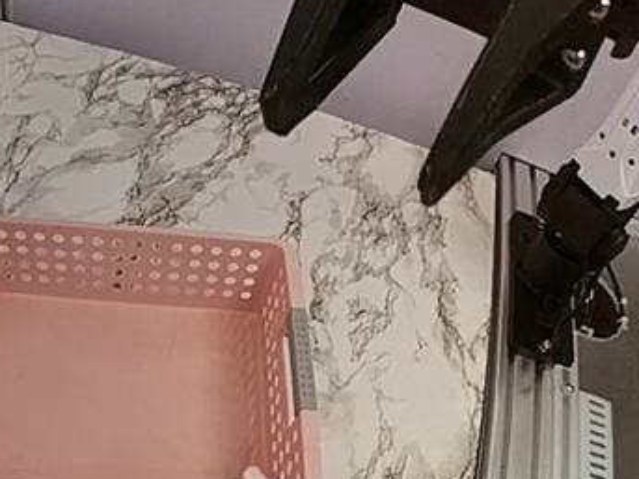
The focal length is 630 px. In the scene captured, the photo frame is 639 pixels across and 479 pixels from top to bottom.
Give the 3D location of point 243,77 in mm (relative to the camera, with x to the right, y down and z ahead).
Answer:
(-95, -208, 787)

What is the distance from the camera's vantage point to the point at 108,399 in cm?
42.9

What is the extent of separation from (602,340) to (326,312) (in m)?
0.296

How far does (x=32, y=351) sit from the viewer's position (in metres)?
0.438

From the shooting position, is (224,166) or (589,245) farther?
(224,166)

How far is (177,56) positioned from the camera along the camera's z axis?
789 mm

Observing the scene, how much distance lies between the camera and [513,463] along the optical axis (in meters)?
0.477

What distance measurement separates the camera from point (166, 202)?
58.7 cm

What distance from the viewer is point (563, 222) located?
1.779 ft

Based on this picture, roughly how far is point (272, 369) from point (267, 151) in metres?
0.297

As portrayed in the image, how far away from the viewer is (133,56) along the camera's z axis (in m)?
0.754

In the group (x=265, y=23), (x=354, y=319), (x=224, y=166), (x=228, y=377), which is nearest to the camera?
(x=228, y=377)

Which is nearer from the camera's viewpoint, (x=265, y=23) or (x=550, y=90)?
(x=550, y=90)

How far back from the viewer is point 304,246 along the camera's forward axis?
589 mm

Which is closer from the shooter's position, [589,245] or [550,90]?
[550,90]

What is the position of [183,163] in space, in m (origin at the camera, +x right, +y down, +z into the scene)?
(-0.139, -0.079, 0.633)

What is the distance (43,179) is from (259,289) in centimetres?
25.1

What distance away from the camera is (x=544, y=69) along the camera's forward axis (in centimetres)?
16.0

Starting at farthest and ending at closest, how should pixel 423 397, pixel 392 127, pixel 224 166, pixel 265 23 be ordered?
pixel 392 127
pixel 265 23
pixel 224 166
pixel 423 397

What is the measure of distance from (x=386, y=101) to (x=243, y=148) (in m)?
0.206

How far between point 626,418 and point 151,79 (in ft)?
2.109

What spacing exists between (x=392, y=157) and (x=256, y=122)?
16.2cm

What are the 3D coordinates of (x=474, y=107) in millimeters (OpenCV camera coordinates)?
(32, -27, 126)
